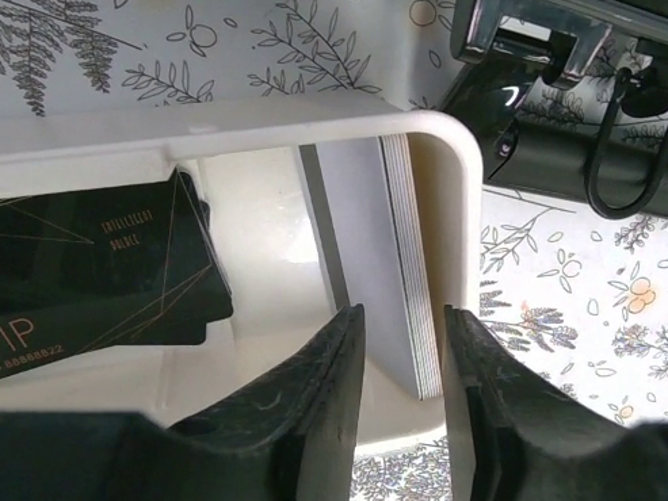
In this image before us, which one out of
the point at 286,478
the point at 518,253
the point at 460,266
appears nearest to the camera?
the point at 286,478

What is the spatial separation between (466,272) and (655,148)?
113 mm

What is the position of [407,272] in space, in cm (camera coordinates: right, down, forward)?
(1.9, 0.6, 15.1)

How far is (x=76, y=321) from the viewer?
193 mm

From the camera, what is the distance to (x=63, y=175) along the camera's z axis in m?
0.121

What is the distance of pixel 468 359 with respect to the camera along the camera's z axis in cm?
10.2

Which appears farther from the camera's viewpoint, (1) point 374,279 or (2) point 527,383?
(1) point 374,279

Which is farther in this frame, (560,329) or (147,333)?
(560,329)

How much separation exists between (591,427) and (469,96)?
106 millimetres

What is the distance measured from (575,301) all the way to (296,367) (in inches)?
6.65

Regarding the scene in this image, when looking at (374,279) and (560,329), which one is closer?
(374,279)

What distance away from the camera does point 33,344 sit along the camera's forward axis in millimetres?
193

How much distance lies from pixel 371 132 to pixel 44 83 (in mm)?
102

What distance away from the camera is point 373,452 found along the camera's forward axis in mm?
168

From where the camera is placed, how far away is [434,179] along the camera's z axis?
14.1 centimetres

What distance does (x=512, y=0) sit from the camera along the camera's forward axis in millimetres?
128

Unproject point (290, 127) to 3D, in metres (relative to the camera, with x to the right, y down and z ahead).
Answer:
(-0.009, -0.026, 0.125)

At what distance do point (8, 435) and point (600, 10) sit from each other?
0.140m

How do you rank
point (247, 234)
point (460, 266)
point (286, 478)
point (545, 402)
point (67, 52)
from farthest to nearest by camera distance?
point (247, 234) > point (67, 52) > point (460, 266) > point (545, 402) > point (286, 478)

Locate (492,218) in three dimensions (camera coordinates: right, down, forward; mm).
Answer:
(59, -12, 209)

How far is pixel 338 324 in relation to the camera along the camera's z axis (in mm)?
127

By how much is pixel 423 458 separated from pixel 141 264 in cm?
15.0

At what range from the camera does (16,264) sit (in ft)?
0.596
